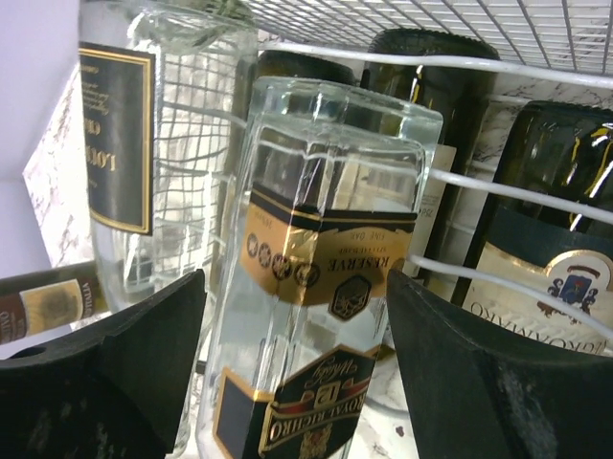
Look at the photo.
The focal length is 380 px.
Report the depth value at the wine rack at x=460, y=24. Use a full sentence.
The distance between the lens and the wine rack at x=460, y=24 is 6.5 inches.
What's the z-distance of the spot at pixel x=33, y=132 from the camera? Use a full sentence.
In camera coordinates, the spot at pixel x=33, y=132 has a depth of 26.7 inches.
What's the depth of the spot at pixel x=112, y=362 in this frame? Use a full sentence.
The distance between the lens and the spot at pixel x=112, y=362 is 3.2 inches.
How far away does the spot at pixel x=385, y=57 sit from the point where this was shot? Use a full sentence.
In this image, the depth of the spot at pixel x=385, y=57 is roughly 6.6 inches.
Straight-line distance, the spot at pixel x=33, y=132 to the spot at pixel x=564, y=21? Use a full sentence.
The distance of the spot at pixel x=33, y=132 from the spot at pixel x=564, y=21 is about 32.1 inches.
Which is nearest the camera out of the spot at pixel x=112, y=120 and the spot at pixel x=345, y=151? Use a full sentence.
Of the spot at pixel x=112, y=120 and the spot at pixel x=345, y=151, the one in front from the camera's view is the spot at pixel x=345, y=151.
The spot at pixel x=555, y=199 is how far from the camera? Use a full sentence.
The scene depth at the spot at pixel x=555, y=199 is 5.6 inches.
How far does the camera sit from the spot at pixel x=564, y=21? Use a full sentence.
The spot at pixel x=564, y=21 lies at roughly 5.4 inches from the camera.
